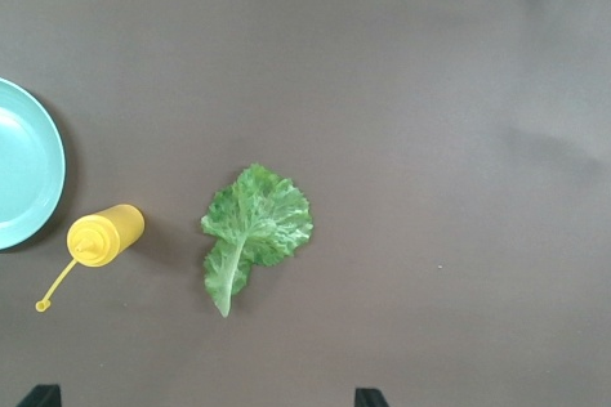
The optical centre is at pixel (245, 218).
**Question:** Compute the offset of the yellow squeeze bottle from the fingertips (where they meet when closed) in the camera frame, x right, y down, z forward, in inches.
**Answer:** (-4.6, -1.8, 11.1)

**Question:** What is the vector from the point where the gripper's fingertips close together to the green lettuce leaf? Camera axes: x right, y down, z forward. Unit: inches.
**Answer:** (0.8, -2.1, 16.0)

